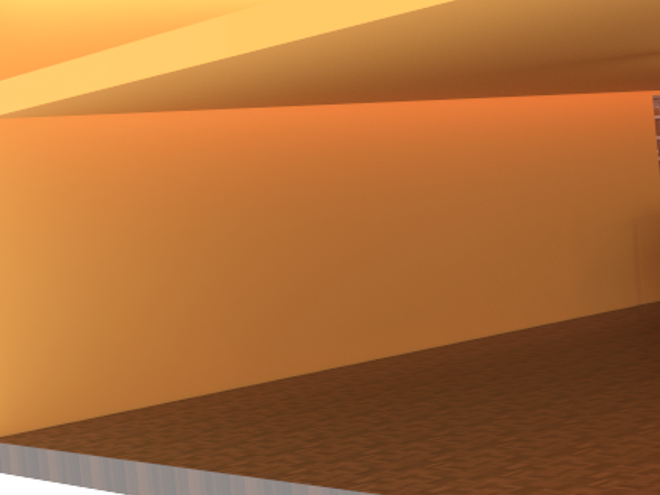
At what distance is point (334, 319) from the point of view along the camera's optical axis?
925cm

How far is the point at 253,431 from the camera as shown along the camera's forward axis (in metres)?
6.90

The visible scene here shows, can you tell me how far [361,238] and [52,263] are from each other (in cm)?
236

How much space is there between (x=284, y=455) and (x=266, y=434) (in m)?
0.63

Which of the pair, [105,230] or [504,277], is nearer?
[105,230]

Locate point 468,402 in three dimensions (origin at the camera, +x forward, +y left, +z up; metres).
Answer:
(7.13, -0.72, -0.80)

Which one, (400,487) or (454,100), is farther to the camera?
(454,100)

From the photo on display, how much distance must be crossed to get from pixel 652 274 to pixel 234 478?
6.53 metres

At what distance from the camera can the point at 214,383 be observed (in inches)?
339

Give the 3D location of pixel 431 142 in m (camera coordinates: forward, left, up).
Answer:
(9.91, -0.73, 0.75)

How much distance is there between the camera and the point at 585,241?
10969mm

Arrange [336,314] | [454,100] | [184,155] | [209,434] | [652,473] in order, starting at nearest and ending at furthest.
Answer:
[652,473] → [209,434] → [184,155] → [336,314] → [454,100]

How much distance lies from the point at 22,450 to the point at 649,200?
6223 mm

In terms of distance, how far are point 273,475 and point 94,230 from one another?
2.85 metres

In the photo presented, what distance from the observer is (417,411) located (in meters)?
7.00

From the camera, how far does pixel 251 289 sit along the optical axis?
882cm

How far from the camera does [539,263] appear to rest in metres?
10.6

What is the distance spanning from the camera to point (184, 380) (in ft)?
27.7

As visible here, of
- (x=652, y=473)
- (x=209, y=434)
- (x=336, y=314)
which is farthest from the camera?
(x=336, y=314)

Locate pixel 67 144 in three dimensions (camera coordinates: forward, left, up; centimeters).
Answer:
(801, 151, 59)

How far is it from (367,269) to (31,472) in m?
3.07

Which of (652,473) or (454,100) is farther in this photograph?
(454,100)

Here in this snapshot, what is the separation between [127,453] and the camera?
665 cm
